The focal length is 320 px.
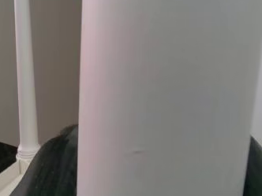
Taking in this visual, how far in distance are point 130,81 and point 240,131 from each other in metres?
0.023

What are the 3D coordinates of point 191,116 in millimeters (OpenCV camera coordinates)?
(10, 3, 56)

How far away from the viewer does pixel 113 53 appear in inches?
2.24

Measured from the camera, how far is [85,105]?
61 millimetres

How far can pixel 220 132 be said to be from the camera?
58mm

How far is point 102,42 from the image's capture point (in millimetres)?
58

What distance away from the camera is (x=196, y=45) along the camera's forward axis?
0.056 meters

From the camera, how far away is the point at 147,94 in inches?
2.19

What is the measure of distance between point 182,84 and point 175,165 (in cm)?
1.4

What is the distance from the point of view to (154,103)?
5.5 cm

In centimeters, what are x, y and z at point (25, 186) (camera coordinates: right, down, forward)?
(-2.1, 1.8, 6.4)

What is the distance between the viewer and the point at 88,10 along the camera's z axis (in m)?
0.061

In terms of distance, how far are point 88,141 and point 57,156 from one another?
1.4 centimetres
